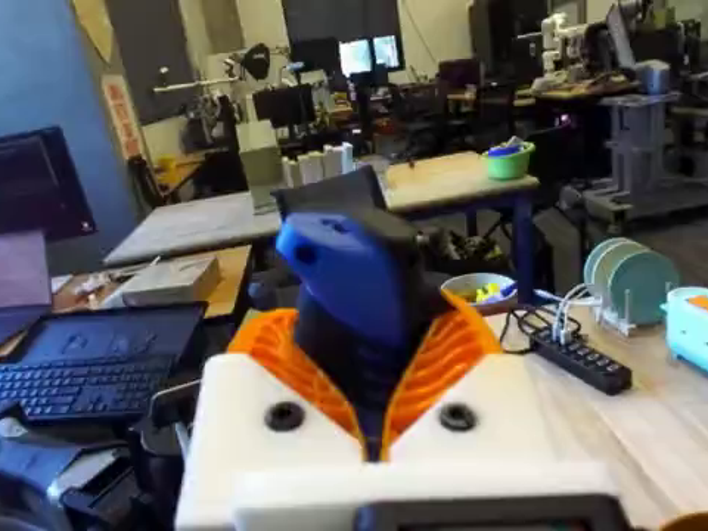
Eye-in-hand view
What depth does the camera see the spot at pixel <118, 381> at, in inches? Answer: ~36.6 in
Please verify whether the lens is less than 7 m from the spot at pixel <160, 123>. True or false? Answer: true
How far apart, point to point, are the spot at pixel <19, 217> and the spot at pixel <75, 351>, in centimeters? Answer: ~87.4 cm
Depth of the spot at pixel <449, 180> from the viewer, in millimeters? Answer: ~2331 mm
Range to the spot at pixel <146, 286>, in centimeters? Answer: ~150.7 cm
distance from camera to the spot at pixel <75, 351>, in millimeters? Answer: ~1062 mm
